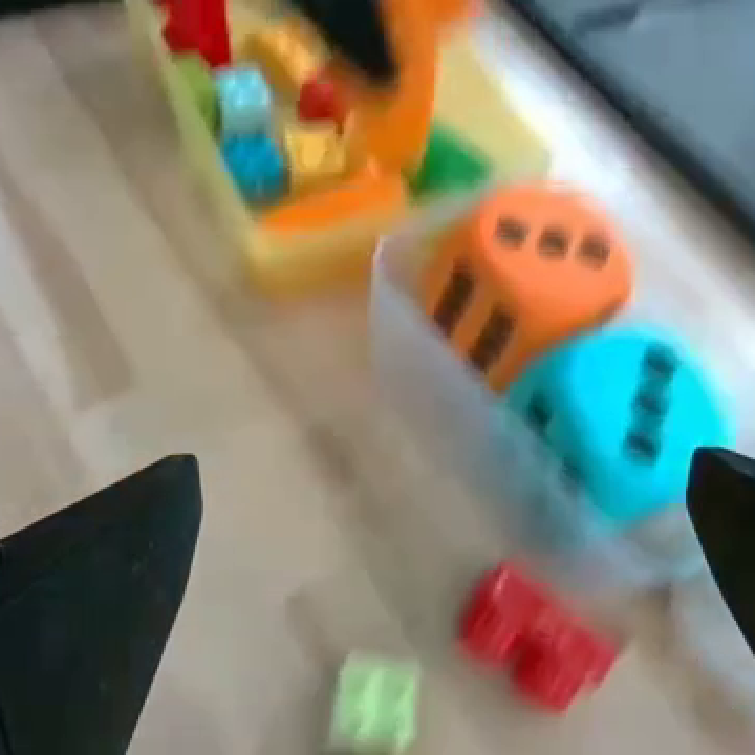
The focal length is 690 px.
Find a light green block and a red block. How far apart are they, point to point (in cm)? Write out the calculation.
Light green block: pixel (376, 697), depth ≈ 27.8 cm
Red block: pixel (533, 630), depth ≈ 29.6 cm
Gap across the image ≈ 7.1 cm
Depth gap = 29.6 - 27.8 = 1.8 cm
Straight-line distance = √(gap across the image² + depth gap²) = √(7.1² + 1.8²) = 7.3 cm
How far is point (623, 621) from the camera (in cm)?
33.7
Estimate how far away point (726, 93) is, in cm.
203.1
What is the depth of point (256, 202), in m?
0.409
